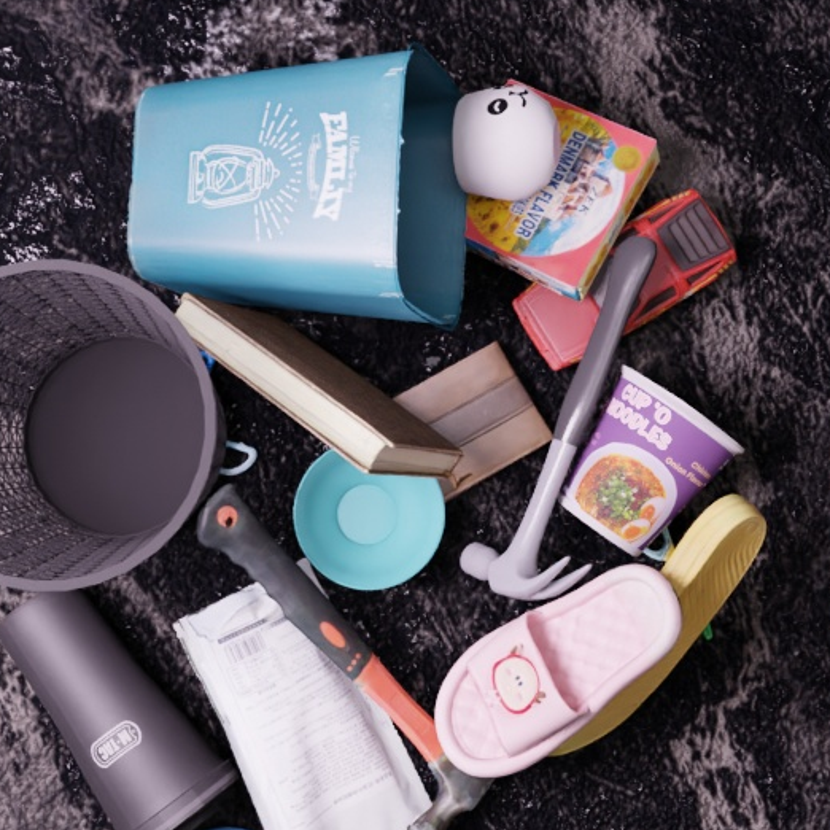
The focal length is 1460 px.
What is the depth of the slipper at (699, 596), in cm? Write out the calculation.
Edge pixels: (743, 497), (571, 753)
True size parallel to the image plane ~ 25.1 cm
Size in the image = sqrt((743 - 571)**2 + (753 - 497)**2) = 308 px
Distance from the camera = focal length * true size / size in the image = 1460 * 25.1 / 308 = 119.0 cm
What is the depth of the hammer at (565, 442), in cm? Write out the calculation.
Edge pixels: (654, 242), (484, 582)
True size parallel to the image plane ~ 30.7 cm
Size in the image = sqrt((654 - 484)**2 + (582 - 242)**2) = 380 px
Distance from the camera = focal length * true size / size in the image = 1460 * 30.7 / 380 = 118.0 cm
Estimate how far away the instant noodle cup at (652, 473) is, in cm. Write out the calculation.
Edge pixels: (687, 403), (595, 531)
True size parallel to the image plane ~ 12.9 cm
Size in the image = sqrt((687 - 595)**2 + (531 - 403)**2) = 158 px
Distance from the camera = focal length * true size / size in the image = 1460 * 12.9 / 158 = 119.2 cm
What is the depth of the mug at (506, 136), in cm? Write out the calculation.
Edge pixels: (507, 86), (507, 203)
True size parallel to the image plane ~ 9.4 cm
Size in the image = 203 - 86 = 117 px
Distance from the camera = focal length * true size / size in the image = 1460 * 9.4 / 117 = 117.3 cm
